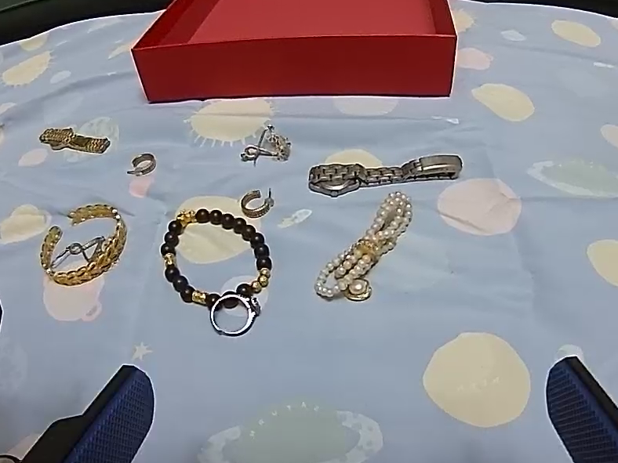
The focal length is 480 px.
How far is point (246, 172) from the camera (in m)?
0.290
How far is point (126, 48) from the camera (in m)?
0.436
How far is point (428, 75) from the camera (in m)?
0.324
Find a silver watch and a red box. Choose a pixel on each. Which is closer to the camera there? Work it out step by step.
Silver watch: pixel (334, 179), depth ~ 27.9 cm
Red box: pixel (338, 20), depth ~ 43.0 cm
Comparison: 27.9 < 43.0
Answer: silver watch
